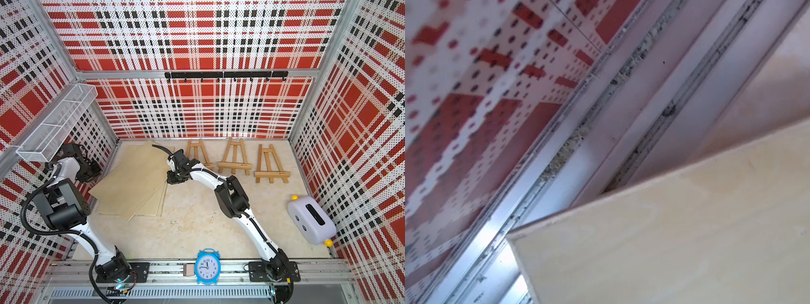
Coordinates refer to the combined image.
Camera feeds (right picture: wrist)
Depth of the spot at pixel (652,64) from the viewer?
22.4 cm.

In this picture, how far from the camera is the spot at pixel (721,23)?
18.5 cm.

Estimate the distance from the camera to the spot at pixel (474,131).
16.1 cm.

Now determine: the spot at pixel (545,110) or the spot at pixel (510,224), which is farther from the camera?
The spot at pixel (510,224).

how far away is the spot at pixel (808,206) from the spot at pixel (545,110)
16.2 cm.

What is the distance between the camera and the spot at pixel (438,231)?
21.2 cm.

